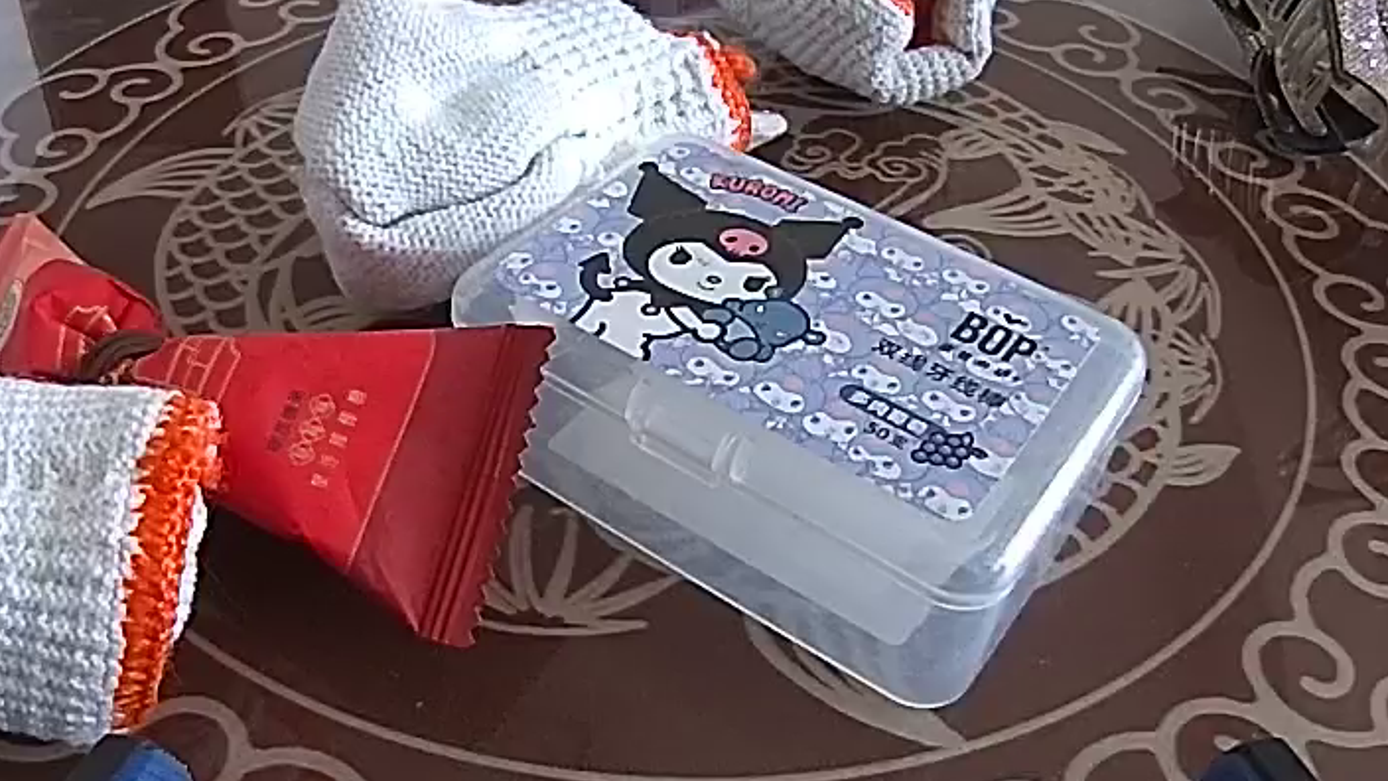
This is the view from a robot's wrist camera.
Would cropping away the right half of this picture keep the red packet @ (379, 446) in view?
=> yes
If this image were split down the middle into two tiles, which tile would lack the red packet @ (379, 446), right or left?
=> right
